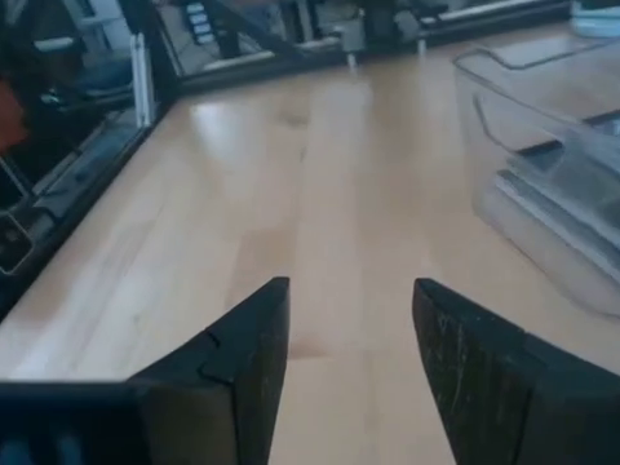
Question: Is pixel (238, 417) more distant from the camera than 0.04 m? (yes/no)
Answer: yes

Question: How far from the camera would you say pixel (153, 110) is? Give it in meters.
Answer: approximately 0.60 m

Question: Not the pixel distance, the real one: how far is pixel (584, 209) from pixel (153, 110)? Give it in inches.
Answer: approximately 22 in

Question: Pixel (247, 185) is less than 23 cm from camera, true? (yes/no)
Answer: no

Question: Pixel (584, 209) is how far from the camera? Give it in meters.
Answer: approximately 0.26 m

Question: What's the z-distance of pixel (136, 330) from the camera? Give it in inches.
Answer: approximately 11 in

